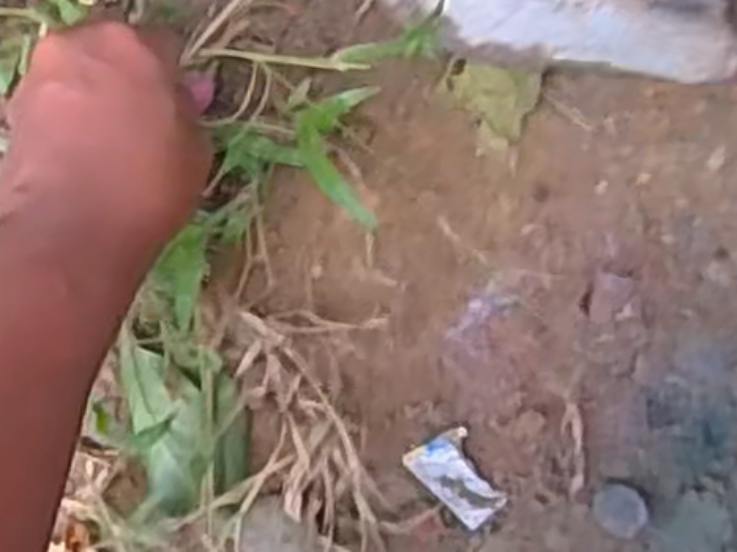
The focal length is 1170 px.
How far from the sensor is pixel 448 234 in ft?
1.48

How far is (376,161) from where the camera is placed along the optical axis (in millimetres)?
456

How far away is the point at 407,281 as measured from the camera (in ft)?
1.48

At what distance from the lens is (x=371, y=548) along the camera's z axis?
442 mm

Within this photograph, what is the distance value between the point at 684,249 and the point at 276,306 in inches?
6.17

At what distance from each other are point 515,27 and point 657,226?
9.5 cm

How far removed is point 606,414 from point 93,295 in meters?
0.21

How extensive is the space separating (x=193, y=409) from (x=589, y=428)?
0.489 ft

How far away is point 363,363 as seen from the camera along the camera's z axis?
0.45 metres

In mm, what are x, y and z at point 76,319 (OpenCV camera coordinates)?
(-77, 11, 312)

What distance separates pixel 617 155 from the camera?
0.45 metres

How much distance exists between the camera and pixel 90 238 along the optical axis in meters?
0.33

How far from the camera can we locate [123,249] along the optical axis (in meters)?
0.34

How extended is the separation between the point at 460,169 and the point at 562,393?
94 millimetres

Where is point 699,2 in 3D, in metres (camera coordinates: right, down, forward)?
(0.109, -0.090, 0.378)

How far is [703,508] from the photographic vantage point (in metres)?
0.44

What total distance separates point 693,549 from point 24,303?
26.7 cm

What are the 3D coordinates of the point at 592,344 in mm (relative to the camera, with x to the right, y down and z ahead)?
(85, 26, 443)
